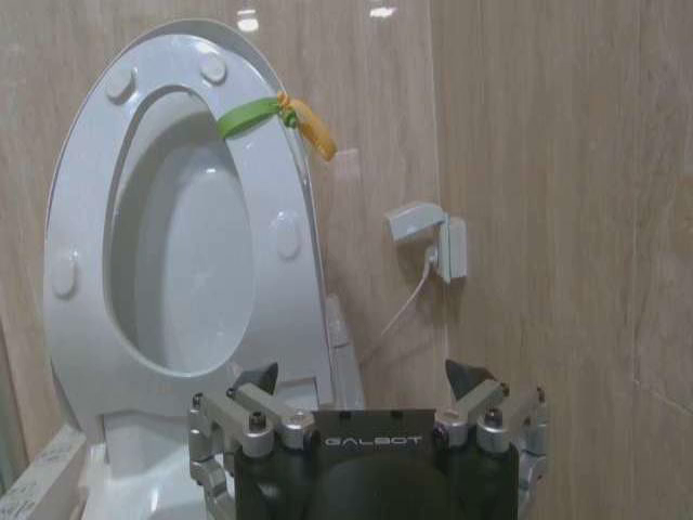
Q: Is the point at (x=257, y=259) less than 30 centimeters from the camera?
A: no
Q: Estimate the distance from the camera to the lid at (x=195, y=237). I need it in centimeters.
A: 54.3
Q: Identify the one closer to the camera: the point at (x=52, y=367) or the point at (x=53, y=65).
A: point at (x=52, y=367)
